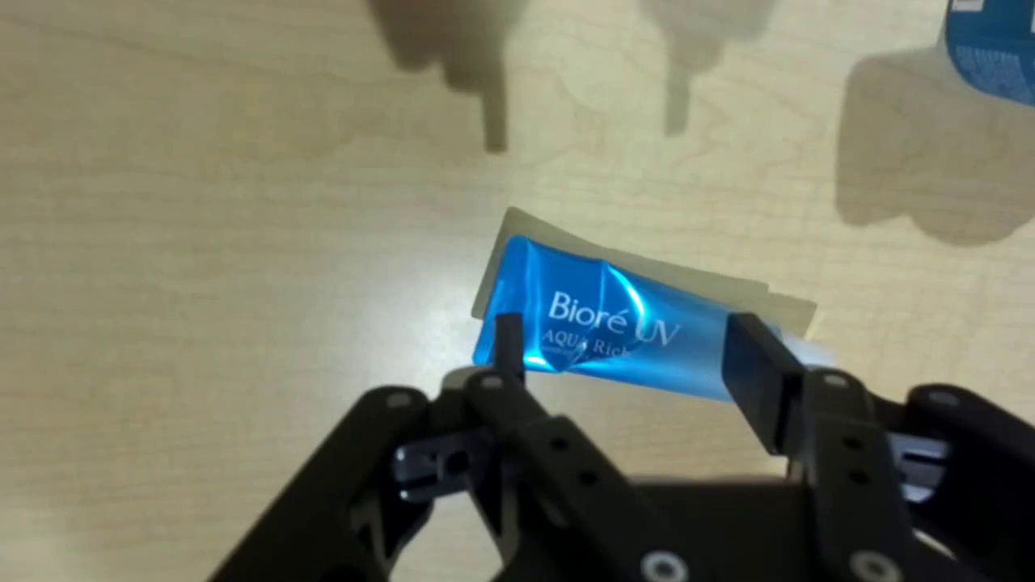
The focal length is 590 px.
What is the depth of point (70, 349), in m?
0.231
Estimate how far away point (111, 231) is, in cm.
21.4
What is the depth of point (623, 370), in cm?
24.2
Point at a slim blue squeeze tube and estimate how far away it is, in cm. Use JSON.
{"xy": [619, 328], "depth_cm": 23.1}
